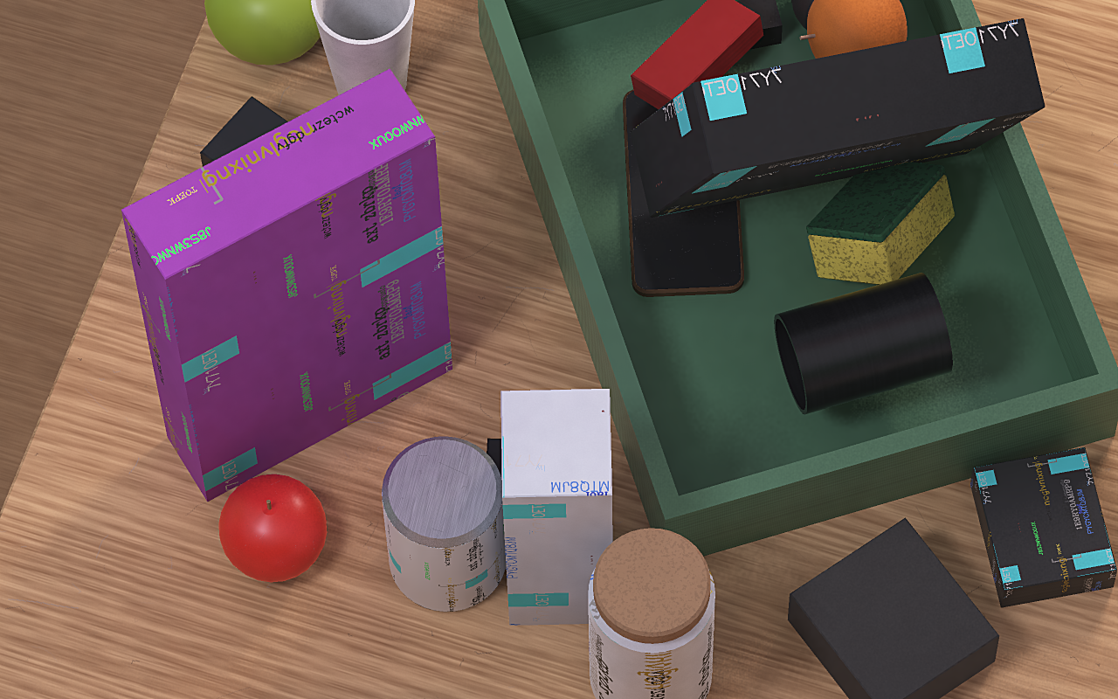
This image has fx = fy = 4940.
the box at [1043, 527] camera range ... 308 cm
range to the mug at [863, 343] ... 306 cm
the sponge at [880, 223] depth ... 311 cm
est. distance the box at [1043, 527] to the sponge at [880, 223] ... 22 cm
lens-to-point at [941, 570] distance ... 305 cm
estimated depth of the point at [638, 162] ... 315 cm
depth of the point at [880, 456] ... 305 cm
